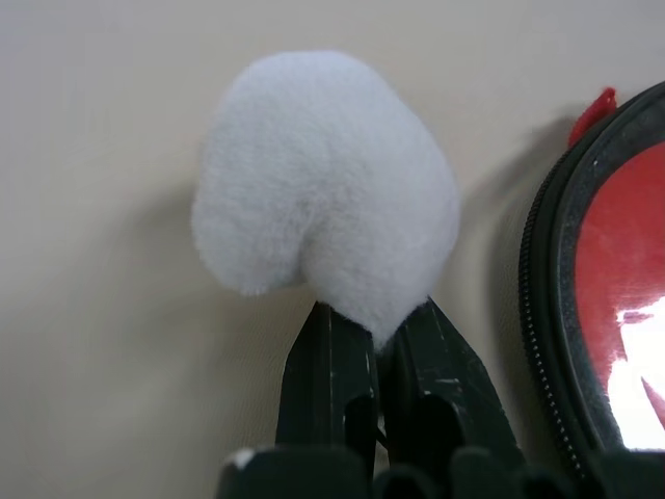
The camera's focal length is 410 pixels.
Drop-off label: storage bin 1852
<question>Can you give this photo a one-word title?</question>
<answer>Fluffy</answer>
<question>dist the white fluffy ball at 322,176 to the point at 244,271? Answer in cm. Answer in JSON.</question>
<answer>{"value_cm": 2.2}</answer>
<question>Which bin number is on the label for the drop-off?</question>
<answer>Bin 1852</answer>
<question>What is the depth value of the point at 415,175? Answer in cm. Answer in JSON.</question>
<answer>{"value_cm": 6.8}</answer>
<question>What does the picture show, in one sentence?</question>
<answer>A soft white fuzzy object is at the tips of my black gripper, above a pale surface with a round red and black zipped case on the right.</answer>
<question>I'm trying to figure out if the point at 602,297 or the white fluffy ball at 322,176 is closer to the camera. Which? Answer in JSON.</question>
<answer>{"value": "white fluffy ball at 322,176"}</answer>
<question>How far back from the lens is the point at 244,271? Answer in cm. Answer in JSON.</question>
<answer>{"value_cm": 7.3}</answer>
